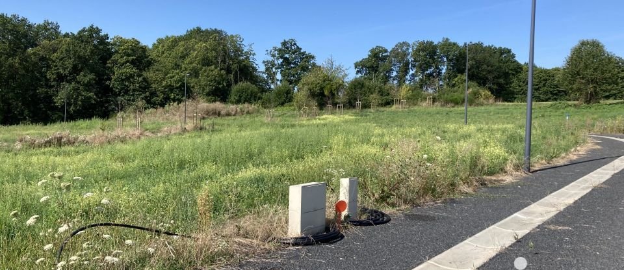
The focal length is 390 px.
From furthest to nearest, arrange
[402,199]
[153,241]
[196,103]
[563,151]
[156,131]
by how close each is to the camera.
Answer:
[196,103] > [156,131] > [563,151] > [402,199] > [153,241]

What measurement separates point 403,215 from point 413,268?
2174mm

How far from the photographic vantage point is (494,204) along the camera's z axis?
6875mm

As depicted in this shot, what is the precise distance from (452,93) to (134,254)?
65598mm

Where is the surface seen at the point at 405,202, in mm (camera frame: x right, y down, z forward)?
(1616, 1152, 6766)

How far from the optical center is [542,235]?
5055 millimetres

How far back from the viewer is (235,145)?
47.0ft

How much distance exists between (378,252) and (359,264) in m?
0.46

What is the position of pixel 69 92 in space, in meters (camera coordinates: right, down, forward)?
(-31.67, -5.60, 51.28)

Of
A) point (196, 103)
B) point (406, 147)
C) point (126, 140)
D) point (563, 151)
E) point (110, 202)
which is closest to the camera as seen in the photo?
point (110, 202)

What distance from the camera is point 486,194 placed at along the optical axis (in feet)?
25.3

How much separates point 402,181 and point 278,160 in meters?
5.66

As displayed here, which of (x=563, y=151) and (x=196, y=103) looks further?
(x=196, y=103)

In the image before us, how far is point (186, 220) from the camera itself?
498cm

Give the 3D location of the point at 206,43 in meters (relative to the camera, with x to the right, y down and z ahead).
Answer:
(-19.95, -17.31, 74.25)

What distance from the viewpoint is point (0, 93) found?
46.5 metres

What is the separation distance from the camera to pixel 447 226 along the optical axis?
5.55 m

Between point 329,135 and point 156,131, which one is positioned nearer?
point 329,135

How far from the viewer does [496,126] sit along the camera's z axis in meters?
24.2

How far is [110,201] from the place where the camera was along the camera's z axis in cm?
530

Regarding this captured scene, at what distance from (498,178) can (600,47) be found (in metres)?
50.0

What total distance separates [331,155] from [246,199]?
532cm

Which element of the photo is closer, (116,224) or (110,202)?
(116,224)
